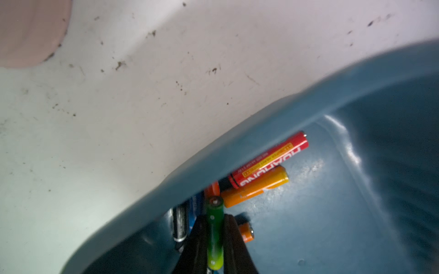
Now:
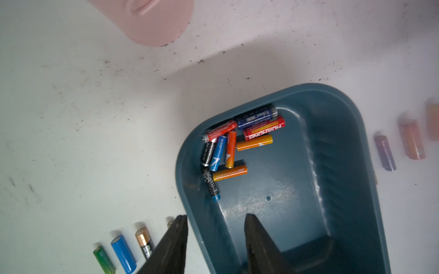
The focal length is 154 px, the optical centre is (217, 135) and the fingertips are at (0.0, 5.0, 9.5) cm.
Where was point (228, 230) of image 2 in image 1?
out of view
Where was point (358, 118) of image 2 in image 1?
out of view
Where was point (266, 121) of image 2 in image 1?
[268, 150]
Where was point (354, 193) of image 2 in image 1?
out of view
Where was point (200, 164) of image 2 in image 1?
[171, 239]
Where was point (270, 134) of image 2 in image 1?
[280, 168]
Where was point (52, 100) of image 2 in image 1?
out of view
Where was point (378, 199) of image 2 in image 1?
out of view
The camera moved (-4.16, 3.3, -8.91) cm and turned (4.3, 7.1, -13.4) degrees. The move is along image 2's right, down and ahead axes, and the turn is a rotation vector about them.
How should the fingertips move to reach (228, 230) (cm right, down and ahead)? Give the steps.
Same point in image 1: out of view, so can't triangulate
Depth ≈ 21.1 cm
Right of the camera ≈ 1.5 cm
Down from the camera ≈ 12.3 cm
Offset = (right, down, depth) − fingertips = (1.5, 12.3, 21.1) − (0.0, 5.0, 9.5) = (1.5, 7.3, 11.6) cm
If I closed now, would that point be between the fingertips? no
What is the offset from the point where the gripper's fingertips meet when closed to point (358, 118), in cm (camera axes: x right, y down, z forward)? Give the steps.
Same point in image 1: out of view, so can't triangulate
Depth ≈ 12.6 cm
Right of the camera = (x − centre x) × depth / focal length = (358 − 217) × 12.6 / 154 = 11.5 cm
Down from the camera = (y − centre y) × depth / focal length = (118 − 135) × 12.6 / 154 = -1.4 cm
Offset = (right, down, depth) − fingertips = (11.5, -1.4, 12.6) − (0.0, 5.0, 9.5) = (11.5, -6.4, 3.1) cm
If I closed now, would that point be between the fingertips? no
